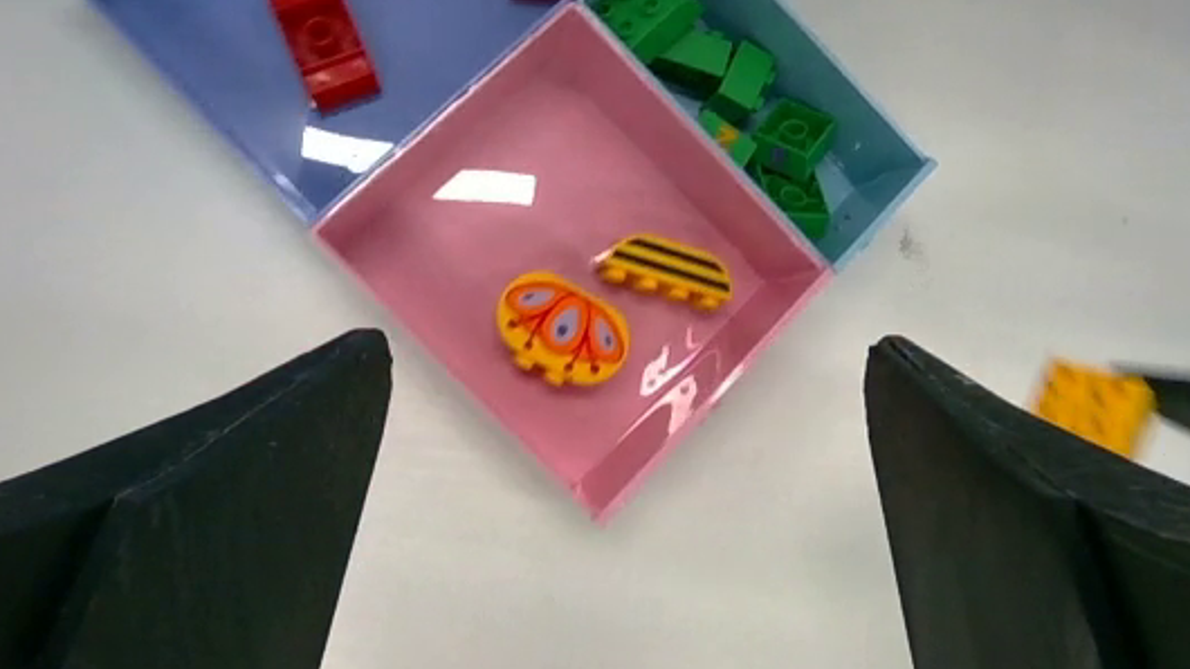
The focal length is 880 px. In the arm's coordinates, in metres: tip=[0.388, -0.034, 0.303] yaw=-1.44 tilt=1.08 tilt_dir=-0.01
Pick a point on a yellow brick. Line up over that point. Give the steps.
Yellow brick: pixel (1094, 405)
Going straight down, the gripper lands at: (496, 386)
Error right in the image ≈ 0.171 m
Error up in the image ≈ -0.008 m
Image right, in the arm's axes = (cos(yaw), sin(yaw)) = (cos(-1.44), sin(-1.44)) = (0.130, -0.991)
Image up, in the arm's axes = (-sin(yaw), cos(yaw)) = (0.991, 0.130)
Move = error right × image right + error up × image up = 0.171 × (0.130, -0.991) + (-0.008) × (0.991, 0.130) = (0.014, -0.171) m
Target = tip + move = (0.388, -0.034) + (0.014, -0.171) = (0.402, -0.205) m
Length of the move = √(0.014² + (-0.171)²) = 0.172 m
Already lined up (within 0.02 m)? 0.172 ≥ 0.02, so no
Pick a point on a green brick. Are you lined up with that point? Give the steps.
Green brick: pixel (793, 135)
Going straight down, the gripper lands at: (496, 386)
Error right in the image ≈ 0.141 m
Error up in the image ≈ 0.126 m
Image right, in the arm's axes = (cos(yaw), sin(yaw)) = (cos(-1.44), sin(-1.44)) = (0.130, -0.991)
Image up, in the arm's axes = (-sin(yaw), cos(yaw)) = (0.991, 0.130)
Move = error right × image right + error up × image up = 0.141 × (0.130, -0.991) + 0.126 × (0.991, 0.130) = (0.143, -0.123) m
Target = tip + move = (0.388, -0.034) + (0.143, -0.123) = (0.531, -0.157) m
Length of the move = √(0.143² + (-0.123)²) = 0.189 m
Lined up (within 0.02 m)? 0.189 ≥ 0.02, so no
